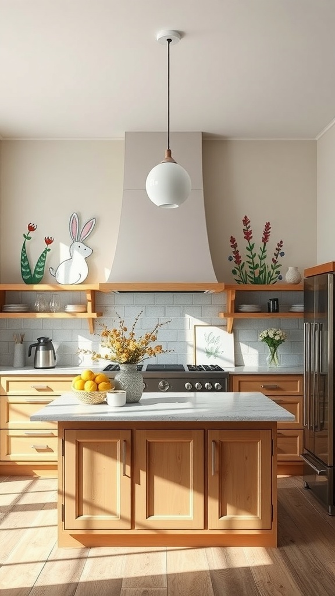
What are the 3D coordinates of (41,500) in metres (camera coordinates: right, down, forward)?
(-0.99, 1.58, 4.54)

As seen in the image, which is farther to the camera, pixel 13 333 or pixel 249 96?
pixel 13 333

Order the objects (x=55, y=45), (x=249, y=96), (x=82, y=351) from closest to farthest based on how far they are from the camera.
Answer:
(x=55, y=45) < (x=249, y=96) < (x=82, y=351)

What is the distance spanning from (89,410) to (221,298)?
8.34 feet

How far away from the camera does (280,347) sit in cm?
570

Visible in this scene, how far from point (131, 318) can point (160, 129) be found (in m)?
1.82

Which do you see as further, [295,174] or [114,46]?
[295,174]

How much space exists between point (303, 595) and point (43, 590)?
1344mm

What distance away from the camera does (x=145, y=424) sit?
352cm

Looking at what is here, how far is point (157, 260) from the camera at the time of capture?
5.35 m

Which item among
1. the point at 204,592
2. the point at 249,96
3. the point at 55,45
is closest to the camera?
the point at 204,592

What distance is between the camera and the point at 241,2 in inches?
124

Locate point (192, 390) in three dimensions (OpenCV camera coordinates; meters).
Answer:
(0.21, 0.80, 5.02)

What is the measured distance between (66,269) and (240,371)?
76.2 inches

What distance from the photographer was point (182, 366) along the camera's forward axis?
17.7 ft

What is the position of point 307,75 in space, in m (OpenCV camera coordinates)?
(1.00, -1.58, 4.14)

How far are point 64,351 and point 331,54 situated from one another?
3.52 m

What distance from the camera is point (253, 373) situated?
5.17m

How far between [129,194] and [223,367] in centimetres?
187

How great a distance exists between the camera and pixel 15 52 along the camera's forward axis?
12.3 feet

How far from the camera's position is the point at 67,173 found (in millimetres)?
5723

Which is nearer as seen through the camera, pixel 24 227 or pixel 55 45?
pixel 55 45

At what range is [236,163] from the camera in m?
5.75
